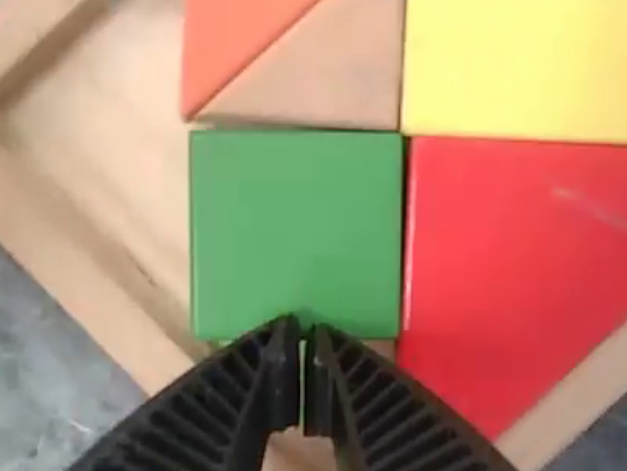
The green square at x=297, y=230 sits 12 centimetres from the camera.
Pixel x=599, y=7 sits 12 centimetres from the camera.
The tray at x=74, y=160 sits 13 centimetres from the camera.
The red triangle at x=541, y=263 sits 12 centimetres from the camera.
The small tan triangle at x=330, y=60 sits 12 centimetres from the camera.
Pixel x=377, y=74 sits 12 centimetres from the camera.
